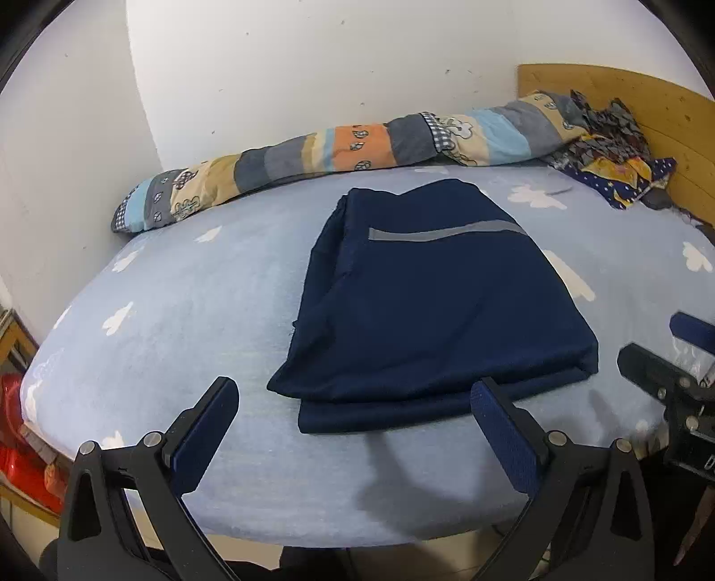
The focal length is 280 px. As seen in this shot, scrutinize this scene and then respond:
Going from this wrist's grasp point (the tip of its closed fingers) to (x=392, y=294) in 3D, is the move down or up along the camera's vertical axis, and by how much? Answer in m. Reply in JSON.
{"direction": "up", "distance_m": 0.040}

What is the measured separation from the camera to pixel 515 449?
68mm

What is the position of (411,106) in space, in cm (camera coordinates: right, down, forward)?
(27.2, -92.7, 107.1)

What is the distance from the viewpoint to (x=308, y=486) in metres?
0.177

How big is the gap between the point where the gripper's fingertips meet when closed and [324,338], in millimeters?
96

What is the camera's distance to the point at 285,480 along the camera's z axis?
7.15 inches

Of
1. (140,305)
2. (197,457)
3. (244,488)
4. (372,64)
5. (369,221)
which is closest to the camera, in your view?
(197,457)

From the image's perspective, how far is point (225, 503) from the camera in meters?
0.165

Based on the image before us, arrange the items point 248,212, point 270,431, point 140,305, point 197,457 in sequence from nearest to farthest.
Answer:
point 197,457 < point 270,431 < point 140,305 < point 248,212

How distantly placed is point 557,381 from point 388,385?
6.00 inches

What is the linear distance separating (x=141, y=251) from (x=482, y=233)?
915 millimetres

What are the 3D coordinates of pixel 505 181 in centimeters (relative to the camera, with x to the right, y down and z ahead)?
(36.5, -28.7, 55.4)

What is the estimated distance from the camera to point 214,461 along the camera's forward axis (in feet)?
0.642

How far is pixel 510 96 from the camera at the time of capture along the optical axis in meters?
0.988

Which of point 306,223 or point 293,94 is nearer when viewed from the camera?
point 306,223

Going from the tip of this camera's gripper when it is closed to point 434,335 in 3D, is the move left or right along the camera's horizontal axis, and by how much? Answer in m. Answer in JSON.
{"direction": "right", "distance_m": 0.064}

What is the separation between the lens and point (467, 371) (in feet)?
0.605

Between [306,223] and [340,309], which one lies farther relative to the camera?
[306,223]

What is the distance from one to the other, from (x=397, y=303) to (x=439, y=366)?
7.2cm

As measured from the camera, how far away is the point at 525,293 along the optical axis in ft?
0.730

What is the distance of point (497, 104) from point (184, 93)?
1.604 meters

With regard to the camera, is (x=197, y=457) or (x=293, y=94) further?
(x=293, y=94)

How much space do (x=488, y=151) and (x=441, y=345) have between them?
2.348 ft

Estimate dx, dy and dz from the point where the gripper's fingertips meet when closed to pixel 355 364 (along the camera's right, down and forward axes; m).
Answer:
(0.001, 0.015, 0.079)

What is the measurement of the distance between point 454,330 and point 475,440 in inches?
3.61

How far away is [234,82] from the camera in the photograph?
913 mm

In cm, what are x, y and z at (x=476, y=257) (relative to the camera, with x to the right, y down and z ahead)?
(12.8, -4.5, 26.8)
